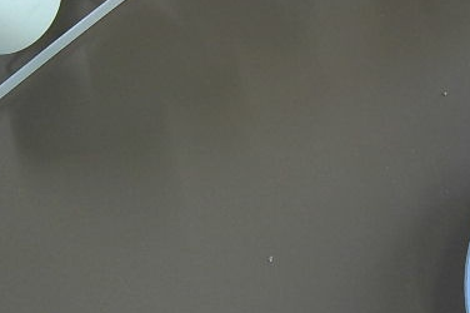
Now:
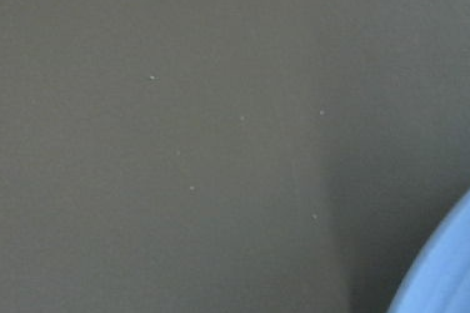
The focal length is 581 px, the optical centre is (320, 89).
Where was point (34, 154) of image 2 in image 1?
[322, 170]
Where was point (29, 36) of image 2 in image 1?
[316, 121]
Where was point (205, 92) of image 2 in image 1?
[391, 140]
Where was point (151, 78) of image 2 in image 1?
[368, 135]
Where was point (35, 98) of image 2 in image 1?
[321, 146]
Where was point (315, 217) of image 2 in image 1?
[442, 191]
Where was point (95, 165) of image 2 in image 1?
[348, 173]
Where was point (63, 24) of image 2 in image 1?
[329, 115]
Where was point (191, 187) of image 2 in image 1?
[388, 180]
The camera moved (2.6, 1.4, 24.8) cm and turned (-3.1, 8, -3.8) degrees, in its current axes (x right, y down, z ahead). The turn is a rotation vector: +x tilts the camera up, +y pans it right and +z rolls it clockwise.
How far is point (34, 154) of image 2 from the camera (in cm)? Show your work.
Match in image 1: (322, 170)
Lens distortion: small
Without the rotation = (322, 170) rotated by (3.1, -8, 3.8) degrees = (236, 136)
Shift in x = 236 - 34 = 202 px
Pixels from centre = 236 - 320 = -84 px
Depth = (focal length * move right - pixels from centre * move ahead) / shift = (581 * 2.6 - (-84) * 24.8) / 202 = (1510.6 - (-2083.2)) / 202 = 3593.8 / 202 = 17.8 cm
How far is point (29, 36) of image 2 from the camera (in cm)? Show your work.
Match in image 1: (316, 121)
Lens distortion: small
Without the rotation = (316, 121) rotated by (3.1, -8, 3.8) degrees = (233, 87)
Shift in x = 233 - 29 = 204 px
Pixels from centre = 233 - 320 = -87 px
Depth = (focal length * move right - pixels from centre * move ahead) / shift = (581 * 2.6 - (-87) * 24.8) / 204 = (1510.6 - (-2157.6)) / 204 = 3668.2 / 204 = 18.0 cm
